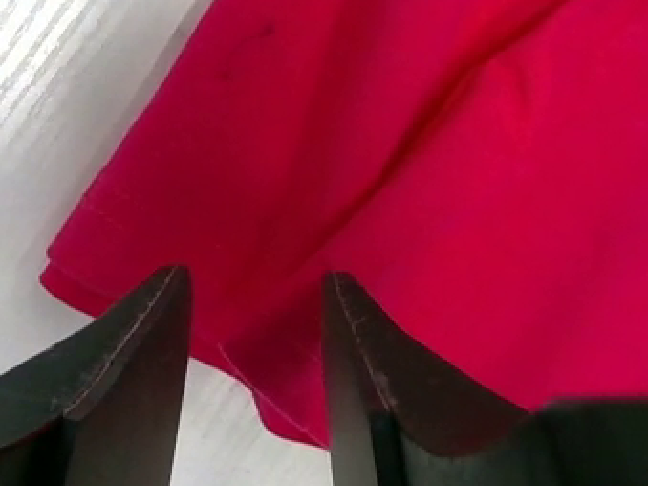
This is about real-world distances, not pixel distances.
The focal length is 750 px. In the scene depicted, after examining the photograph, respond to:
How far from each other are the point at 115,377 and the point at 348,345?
0.033 metres

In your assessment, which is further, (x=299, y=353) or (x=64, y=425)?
(x=299, y=353)

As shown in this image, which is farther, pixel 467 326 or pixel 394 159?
pixel 467 326

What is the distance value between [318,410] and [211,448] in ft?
0.119

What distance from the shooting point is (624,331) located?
0.654 ft

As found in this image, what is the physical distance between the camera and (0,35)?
0.154m

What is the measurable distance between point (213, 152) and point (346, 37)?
0.124 ft

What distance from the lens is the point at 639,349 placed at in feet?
0.662

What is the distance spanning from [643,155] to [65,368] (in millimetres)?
150

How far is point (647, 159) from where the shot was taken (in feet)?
0.613

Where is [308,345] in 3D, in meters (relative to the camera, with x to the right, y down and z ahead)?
(-0.004, 0.024, 0.176)

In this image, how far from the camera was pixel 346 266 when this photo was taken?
175 mm

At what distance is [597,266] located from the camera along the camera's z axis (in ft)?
0.632

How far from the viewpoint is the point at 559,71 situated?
0.173 metres

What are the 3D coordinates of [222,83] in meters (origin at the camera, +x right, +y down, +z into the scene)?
(-0.022, -0.034, 0.157)

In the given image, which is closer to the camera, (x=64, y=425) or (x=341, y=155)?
(x=64, y=425)

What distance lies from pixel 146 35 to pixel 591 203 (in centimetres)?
11.4

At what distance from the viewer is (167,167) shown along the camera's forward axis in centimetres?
16.1

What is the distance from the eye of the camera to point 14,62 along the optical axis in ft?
0.511

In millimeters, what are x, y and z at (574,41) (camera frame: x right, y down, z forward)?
(57, -46, 172)

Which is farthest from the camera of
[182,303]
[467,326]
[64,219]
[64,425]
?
[467,326]

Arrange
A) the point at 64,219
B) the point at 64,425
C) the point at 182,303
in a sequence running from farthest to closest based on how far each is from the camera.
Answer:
the point at 64,219 → the point at 182,303 → the point at 64,425

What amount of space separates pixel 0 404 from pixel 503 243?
0.133 m
